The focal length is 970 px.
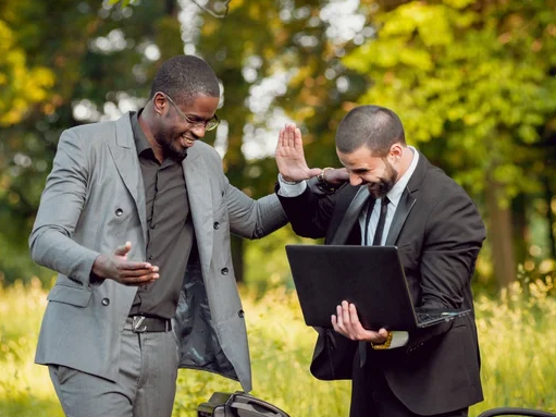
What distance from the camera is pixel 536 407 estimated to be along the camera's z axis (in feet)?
19.6

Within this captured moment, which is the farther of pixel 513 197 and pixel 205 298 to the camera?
pixel 513 197

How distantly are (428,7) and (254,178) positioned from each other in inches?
217

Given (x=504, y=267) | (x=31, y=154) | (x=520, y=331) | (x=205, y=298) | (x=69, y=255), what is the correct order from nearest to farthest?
1. (x=69, y=255)
2. (x=205, y=298)
3. (x=520, y=331)
4. (x=504, y=267)
5. (x=31, y=154)

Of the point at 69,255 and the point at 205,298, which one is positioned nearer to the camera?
the point at 69,255

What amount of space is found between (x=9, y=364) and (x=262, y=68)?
12.6 meters

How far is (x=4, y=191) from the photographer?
21670mm

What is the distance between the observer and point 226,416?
3655 millimetres

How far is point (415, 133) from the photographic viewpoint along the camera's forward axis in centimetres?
1446

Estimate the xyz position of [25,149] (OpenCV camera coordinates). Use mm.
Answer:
(-5188, -1208, 19828)

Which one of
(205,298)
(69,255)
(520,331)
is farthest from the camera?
(520,331)

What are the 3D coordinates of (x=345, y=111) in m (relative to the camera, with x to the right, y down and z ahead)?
(1.11, -1.60, 16.02)

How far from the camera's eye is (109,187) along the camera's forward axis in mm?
3791

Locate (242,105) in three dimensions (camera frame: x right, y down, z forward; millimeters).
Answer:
(-673, -1938, 18153)

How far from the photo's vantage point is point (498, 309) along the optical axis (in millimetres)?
6641

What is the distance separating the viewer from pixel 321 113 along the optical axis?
1730 cm

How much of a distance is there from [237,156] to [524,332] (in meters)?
11.4

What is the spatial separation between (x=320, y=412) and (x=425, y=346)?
8.13 ft

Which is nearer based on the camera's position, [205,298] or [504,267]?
[205,298]

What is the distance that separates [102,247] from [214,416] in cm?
78

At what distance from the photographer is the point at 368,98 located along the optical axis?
14.6m

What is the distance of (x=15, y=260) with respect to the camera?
34.2m

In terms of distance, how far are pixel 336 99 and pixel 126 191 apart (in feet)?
46.1
